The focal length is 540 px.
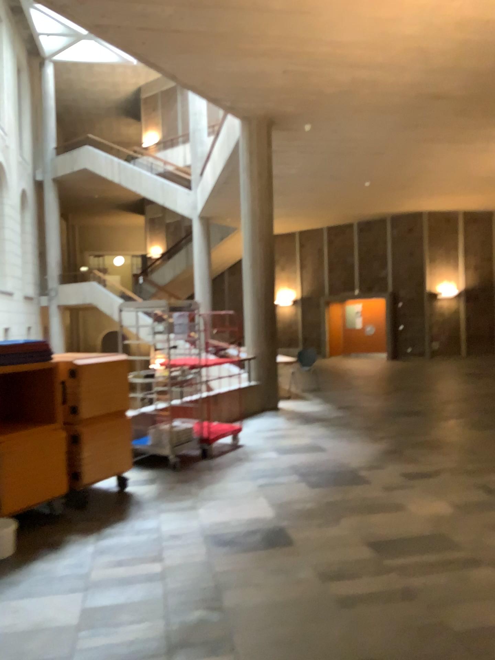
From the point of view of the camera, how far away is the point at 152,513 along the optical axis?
442 cm

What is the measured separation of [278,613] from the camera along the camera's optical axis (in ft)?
9.44

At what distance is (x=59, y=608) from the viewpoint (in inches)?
117

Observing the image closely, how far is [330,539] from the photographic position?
12.6 feet

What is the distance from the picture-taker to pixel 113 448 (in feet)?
16.1

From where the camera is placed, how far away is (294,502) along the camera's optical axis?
179 inches

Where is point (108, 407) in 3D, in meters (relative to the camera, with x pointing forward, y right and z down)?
(4.85, -1.25, 0.71)

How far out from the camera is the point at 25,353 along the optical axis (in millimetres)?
4281

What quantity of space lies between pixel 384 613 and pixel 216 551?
124 cm

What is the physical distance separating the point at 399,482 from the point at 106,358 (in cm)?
284

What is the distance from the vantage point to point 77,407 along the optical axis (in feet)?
15.0

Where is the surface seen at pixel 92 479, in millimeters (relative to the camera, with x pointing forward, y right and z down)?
(4676, -1340, 1303)

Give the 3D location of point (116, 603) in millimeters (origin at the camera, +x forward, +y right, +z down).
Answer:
(3018, -736, 1529)

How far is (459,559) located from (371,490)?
1.32 m

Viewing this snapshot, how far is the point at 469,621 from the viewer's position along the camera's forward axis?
2752 mm
